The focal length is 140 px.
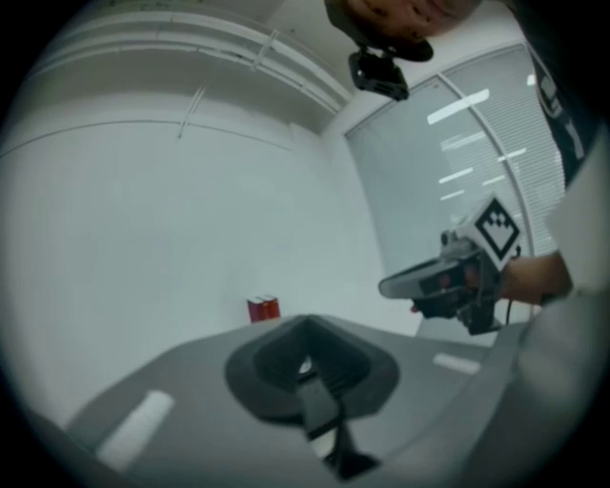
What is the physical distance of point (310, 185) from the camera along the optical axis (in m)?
1.276

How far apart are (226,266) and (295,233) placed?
0.521 meters

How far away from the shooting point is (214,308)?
1.991 feet

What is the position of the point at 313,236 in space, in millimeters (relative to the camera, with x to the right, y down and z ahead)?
(58, -52, 1123)

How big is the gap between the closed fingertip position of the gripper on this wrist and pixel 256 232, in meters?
0.817

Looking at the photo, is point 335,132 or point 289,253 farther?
point 335,132

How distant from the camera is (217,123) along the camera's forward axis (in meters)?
0.842

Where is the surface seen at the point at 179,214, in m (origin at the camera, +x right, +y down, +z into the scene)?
(-0.655, -0.148, 0.599)

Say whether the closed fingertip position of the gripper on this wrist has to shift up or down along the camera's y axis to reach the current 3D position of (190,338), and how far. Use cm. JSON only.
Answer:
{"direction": "down", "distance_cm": 39.4}

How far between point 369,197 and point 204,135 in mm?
1392

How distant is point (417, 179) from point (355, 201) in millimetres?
557

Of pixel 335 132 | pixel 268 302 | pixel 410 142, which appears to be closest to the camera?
pixel 268 302

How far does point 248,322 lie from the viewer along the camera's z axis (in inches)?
26.79

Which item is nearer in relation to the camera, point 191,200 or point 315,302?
point 191,200

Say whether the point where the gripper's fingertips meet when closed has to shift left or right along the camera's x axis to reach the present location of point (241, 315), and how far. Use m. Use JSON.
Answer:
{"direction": "left", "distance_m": 0.345}

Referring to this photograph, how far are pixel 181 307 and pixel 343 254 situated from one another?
122.0cm

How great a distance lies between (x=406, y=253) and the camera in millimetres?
941

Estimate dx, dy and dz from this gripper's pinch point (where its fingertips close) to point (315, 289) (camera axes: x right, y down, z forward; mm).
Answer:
(65, 278, 898)

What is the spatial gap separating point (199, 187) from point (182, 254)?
39.7 centimetres

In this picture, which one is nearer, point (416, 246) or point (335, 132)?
point (416, 246)

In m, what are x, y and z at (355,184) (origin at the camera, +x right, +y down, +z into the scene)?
(0.458, -0.550, 1.244)

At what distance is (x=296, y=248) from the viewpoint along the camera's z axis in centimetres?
100.3

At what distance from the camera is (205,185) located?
71.7 centimetres

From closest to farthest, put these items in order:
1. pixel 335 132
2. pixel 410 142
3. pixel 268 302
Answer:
pixel 268 302 < pixel 410 142 < pixel 335 132

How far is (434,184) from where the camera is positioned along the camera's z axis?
29.87 inches

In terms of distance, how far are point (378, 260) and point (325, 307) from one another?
22.33 inches

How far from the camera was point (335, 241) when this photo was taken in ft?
4.170
